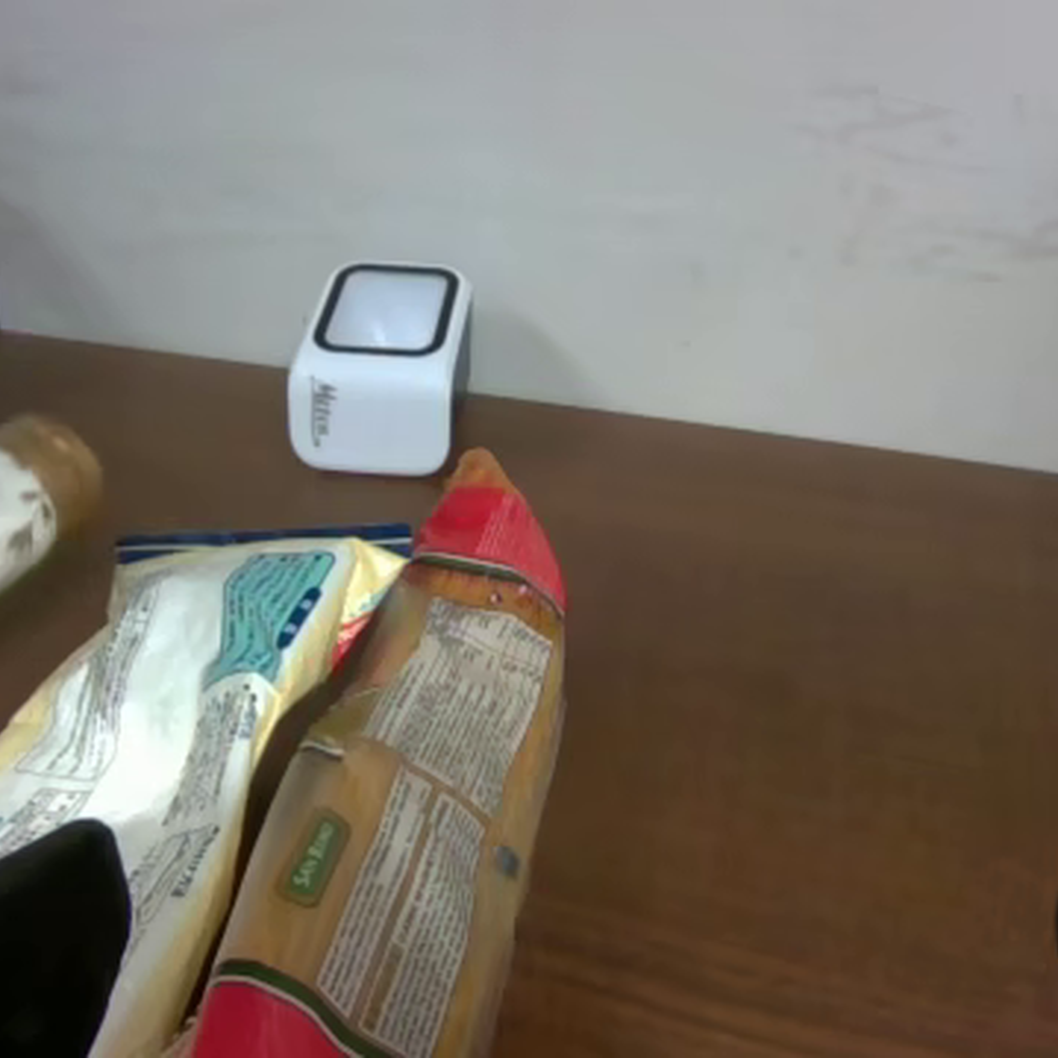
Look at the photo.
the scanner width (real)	94mm
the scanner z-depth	529mm
